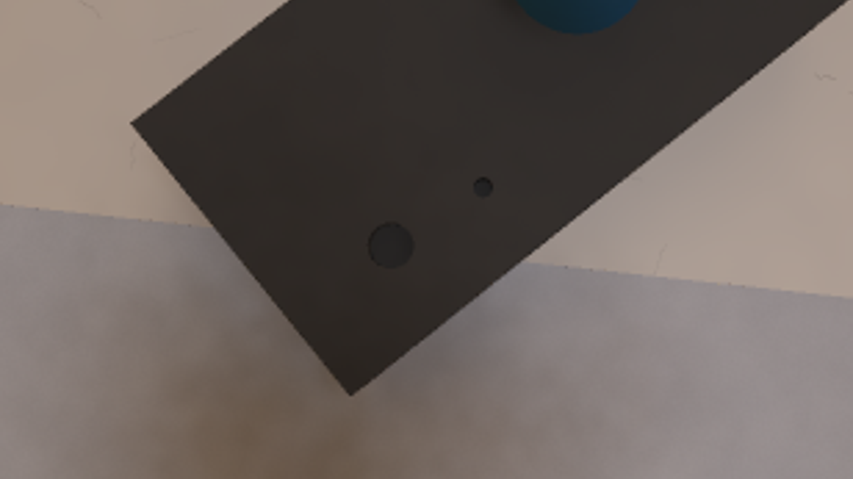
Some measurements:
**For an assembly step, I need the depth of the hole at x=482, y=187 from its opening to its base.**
Around 0.8 cm

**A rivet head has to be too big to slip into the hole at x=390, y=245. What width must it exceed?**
Around 1.2 cm

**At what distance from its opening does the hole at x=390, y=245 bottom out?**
Around 0.8 cm

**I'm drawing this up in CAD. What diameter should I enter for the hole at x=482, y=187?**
Around 0.5 cm

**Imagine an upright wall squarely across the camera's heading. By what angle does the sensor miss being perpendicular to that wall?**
Around 4 deg

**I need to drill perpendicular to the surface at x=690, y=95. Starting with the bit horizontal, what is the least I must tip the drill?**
Around 90 deg

